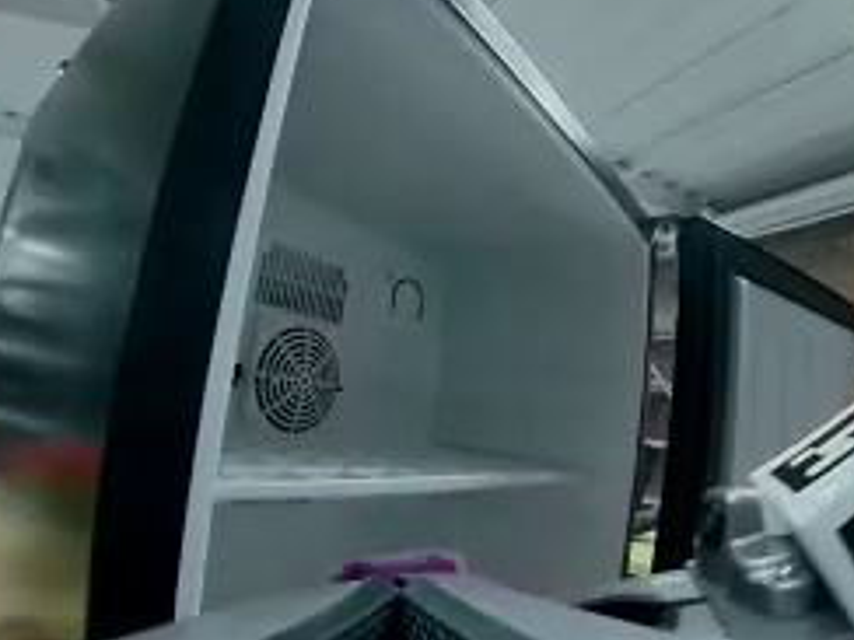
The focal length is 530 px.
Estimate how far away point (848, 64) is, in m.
1.91
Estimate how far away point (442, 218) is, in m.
0.40
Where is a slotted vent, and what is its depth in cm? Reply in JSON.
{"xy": [302, 281], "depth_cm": 39.8}
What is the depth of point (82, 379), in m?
0.12
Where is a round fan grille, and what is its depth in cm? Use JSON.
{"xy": [295, 382], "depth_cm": 38.6}
